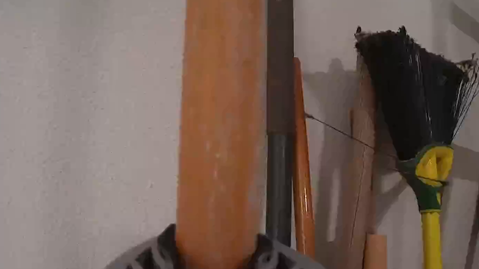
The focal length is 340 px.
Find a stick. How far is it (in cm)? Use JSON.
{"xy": [221, 97], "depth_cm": 11.0}
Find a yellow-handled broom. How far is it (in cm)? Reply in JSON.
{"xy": [425, 92], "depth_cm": 46.1}
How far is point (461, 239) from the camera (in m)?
0.67
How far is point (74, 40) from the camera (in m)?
0.35
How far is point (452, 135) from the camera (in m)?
0.54
